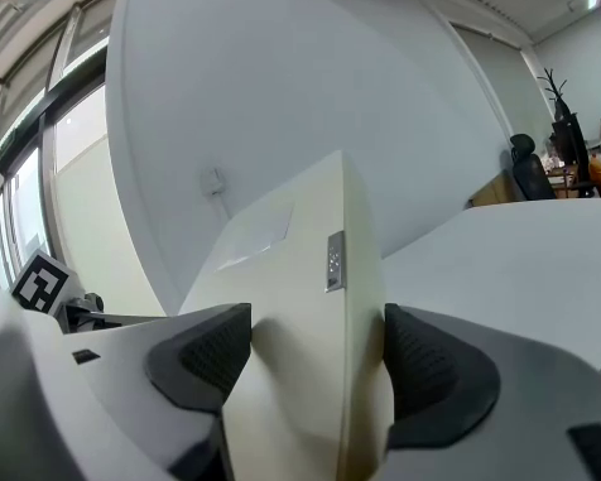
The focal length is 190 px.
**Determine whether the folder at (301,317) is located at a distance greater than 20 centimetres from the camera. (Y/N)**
N

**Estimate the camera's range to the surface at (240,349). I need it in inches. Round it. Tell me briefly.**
In camera coordinates, the surface at (240,349) has a depth of 4 inches.

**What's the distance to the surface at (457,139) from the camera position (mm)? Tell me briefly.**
In camera coordinates, the surface at (457,139) has a depth of 749 millimetres.

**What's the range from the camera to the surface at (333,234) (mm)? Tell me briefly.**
The depth of the surface at (333,234) is 107 millimetres.

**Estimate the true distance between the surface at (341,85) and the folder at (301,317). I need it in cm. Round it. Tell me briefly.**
The folder at (301,317) lies at a distance from the surface at (341,85) of about 90 centimetres.

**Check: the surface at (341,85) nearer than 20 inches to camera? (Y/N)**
N

